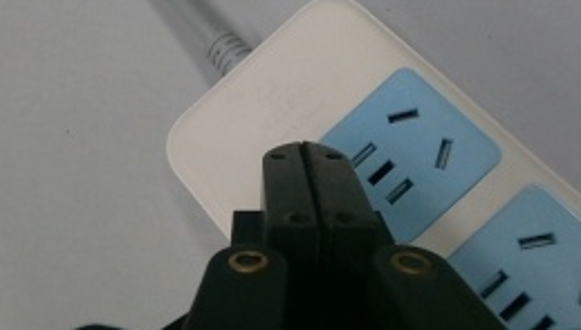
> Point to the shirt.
I can't spot any shirt.
> what depth is the spot at (x=220, y=248) at
15.6 cm
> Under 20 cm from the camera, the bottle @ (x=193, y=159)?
This image doesn't seem to have a bottle in it.
> From the camera, how far is the power strip @ (x=303, y=79)?
13.3 cm
> How far is the spot at (x=555, y=230) from me, looking through this camera?
11.6 cm
